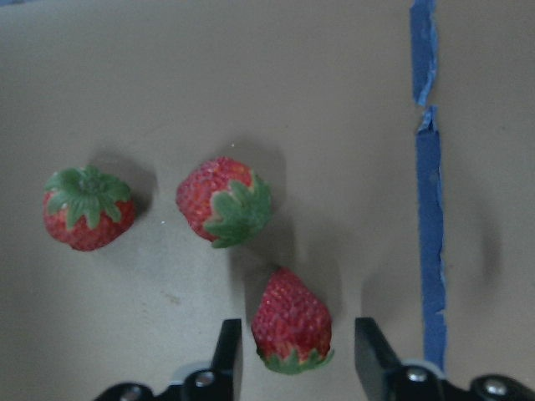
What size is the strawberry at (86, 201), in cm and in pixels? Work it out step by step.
Physical span ≈ 3.1 cm
Opposite edges: (82, 168), (94, 249)
Span in pixels = √((94 - 82)² + (249 - 168)²) = 82 px
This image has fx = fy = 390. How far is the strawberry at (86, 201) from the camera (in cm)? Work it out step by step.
Distance = focal length × physical span / span in pixels = 390 × 3.1 / 82 = 14.7 cm
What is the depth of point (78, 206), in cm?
13.9
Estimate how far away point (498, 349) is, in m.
0.164
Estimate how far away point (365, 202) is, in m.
0.158
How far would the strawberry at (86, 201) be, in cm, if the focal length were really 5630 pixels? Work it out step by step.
Distance = focal length × physical span / span in pixels = 5630 × 3.1 / 82 = 212.8 cm
